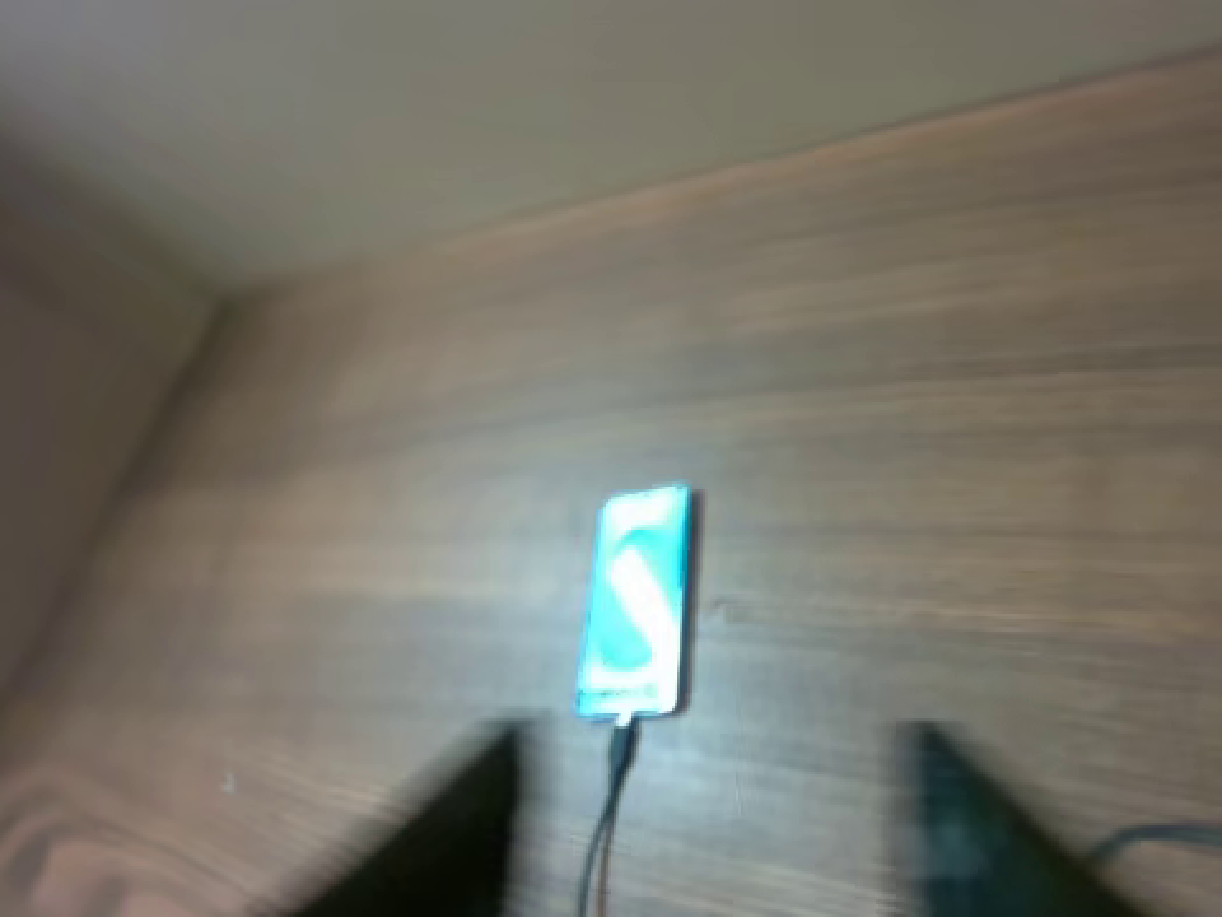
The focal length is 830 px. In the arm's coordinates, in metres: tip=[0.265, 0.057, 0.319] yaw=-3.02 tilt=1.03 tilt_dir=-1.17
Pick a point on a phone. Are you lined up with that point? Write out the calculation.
Phone: at (635, 648)
Going straight down, the gripper lands at: (1044, 900)
Gap right in the picture ≈ -0.212 m
Gap up in the picture ≈ 0.138 m
Picture right, in the arm's axes = (cos(yaw), sin(yaw)) = (cos(-3.02), sin(-3.02)) = (-0.993, -0.121)
Picture up, in the arm's axes = (-sin(yaw), cos(yaw)) = (0.121, -0.993)
Move = gap right × picture right + gap up × picture up = -0.212 × (-0.993, -0.121) + 0.138 × (0.121, -0.993) = (0.227, -0.111) m
New position = tip + move = (0.265, 0.057) + (0.227, -0.111) = (0.492, -0.054) m
Length of the move = √(0.227² + (-0.111)²) = 0.253 m
Lined up (within 0.02 m)? 0.253 ≥ 0.02, so no
